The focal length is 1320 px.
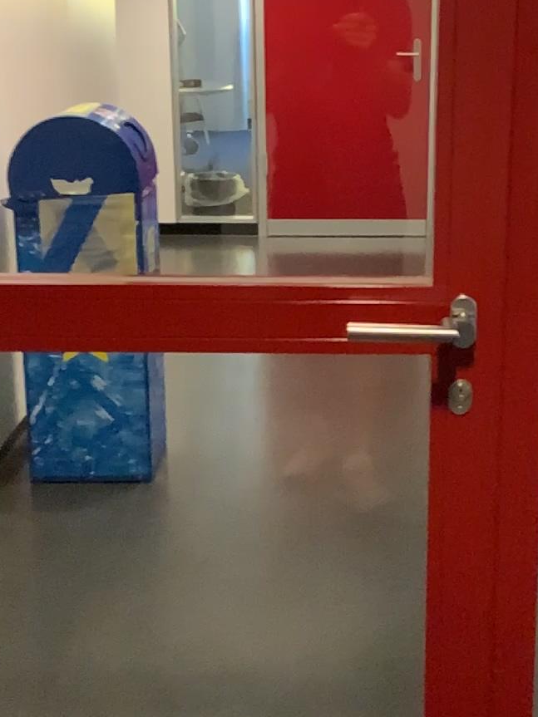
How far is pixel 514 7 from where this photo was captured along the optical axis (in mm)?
1556

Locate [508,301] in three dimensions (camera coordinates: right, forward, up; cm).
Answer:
(30, 166, 7)

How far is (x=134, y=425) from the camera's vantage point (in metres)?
4.03

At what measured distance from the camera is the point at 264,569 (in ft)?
11.3

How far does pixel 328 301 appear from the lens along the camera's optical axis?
1688 millimetres

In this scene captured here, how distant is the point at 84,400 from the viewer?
4013mm

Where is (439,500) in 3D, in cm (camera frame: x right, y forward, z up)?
(23, 176, -19)

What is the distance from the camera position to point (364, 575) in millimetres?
3412

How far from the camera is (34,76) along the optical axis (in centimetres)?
453

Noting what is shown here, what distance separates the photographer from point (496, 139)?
160 centimetres

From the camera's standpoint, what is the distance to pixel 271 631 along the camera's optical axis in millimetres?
3116

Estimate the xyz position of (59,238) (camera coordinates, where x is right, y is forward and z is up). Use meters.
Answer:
(-0.60, 3.85, 0.35)
